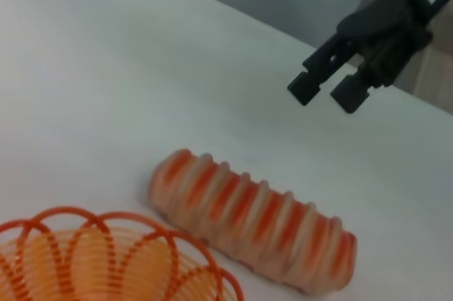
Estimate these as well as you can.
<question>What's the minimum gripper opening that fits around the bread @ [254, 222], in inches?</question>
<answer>2.1 inches</answer>
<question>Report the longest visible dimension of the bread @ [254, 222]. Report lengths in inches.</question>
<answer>5.5 inches</answer>
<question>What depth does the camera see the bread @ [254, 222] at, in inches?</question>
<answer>17.4 inches</answer>
